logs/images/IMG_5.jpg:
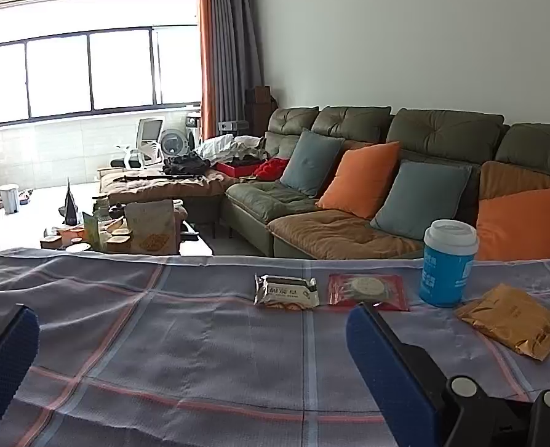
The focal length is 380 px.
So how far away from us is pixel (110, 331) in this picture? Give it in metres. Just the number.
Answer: 0.29
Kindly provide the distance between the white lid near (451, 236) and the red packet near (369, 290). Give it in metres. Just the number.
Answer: 0.10
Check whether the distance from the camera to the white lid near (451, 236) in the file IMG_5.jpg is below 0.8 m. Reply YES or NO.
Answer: YES
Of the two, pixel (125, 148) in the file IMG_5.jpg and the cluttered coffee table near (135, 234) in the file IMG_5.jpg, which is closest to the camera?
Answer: cluttered coffee table near (135, 234) in the file IMG_5.jpg
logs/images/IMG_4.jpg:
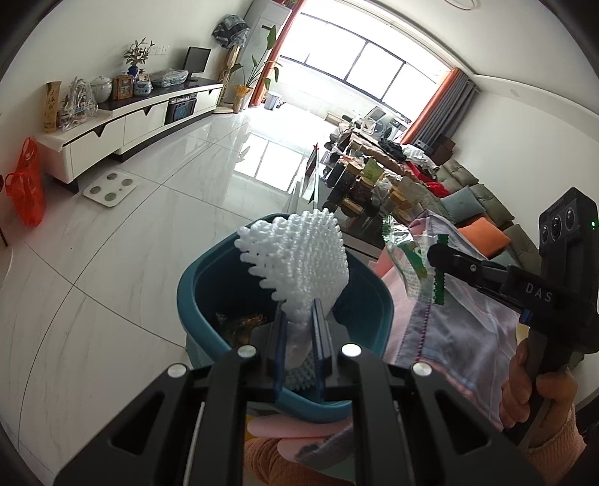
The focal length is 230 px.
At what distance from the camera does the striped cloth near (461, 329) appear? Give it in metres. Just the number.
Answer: 0.18
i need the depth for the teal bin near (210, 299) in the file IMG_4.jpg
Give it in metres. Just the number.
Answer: 0.22
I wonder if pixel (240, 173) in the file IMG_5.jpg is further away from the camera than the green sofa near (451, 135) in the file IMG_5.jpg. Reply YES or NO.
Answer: YES
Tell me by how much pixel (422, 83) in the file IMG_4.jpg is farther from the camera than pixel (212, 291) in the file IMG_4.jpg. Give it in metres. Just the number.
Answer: 3.00
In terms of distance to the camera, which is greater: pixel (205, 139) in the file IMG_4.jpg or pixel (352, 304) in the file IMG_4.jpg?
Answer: pixel (205, 139) in the file IMG_4.jpg
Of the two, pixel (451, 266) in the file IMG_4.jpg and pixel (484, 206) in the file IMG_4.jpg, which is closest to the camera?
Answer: pixel (451, 266) in the file IMG_4.jpg
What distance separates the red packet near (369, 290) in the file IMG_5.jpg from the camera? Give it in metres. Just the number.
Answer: 0.37
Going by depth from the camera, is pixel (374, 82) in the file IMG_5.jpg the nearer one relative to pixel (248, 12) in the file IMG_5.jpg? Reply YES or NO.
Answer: YES
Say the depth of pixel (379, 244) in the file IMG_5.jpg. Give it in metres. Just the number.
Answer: 1.41
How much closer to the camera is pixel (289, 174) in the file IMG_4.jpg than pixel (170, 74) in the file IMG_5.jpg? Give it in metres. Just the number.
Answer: 2.24
